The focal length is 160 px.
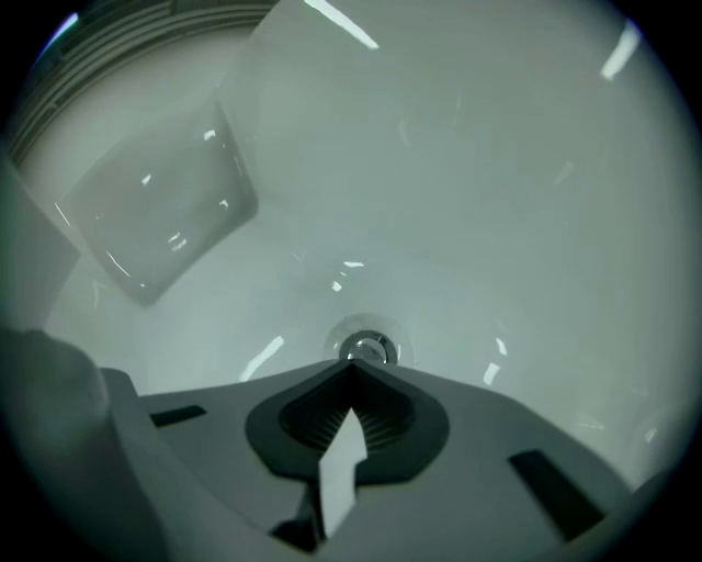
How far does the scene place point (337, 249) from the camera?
16.17 inches

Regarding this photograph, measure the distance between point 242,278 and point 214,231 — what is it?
197 mm

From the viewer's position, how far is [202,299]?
0.388 meters

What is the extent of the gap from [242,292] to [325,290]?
23.5cm

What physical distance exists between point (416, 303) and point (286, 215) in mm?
413

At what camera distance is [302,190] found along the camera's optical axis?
40.4 centimetres

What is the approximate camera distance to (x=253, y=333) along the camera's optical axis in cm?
38.8

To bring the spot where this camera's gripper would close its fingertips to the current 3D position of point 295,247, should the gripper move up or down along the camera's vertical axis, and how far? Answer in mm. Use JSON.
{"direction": "up", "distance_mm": 134}

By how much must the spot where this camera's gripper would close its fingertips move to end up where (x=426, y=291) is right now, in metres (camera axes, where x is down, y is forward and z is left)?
(-0.020, 0.272, -0.184)

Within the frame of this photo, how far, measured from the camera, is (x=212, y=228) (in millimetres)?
417

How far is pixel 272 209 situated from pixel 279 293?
246 mm

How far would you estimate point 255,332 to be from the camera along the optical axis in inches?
15.29

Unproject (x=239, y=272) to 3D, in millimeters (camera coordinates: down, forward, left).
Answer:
(-15, 414, 322)

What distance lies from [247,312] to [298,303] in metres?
0.152

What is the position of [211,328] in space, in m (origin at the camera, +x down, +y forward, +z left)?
(0.147, 0.380, 0.411)

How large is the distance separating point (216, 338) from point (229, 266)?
21.4 centimetres

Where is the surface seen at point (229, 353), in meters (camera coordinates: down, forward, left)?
(0.213, 0.375, 0.345)

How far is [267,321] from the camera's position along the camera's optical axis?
15.48 inches

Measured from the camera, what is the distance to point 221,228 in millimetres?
425

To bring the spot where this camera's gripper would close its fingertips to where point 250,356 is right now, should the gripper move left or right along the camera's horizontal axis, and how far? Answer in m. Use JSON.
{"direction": "left", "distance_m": 0.268}

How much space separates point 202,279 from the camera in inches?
15.60

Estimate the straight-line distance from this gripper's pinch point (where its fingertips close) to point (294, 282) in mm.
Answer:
338
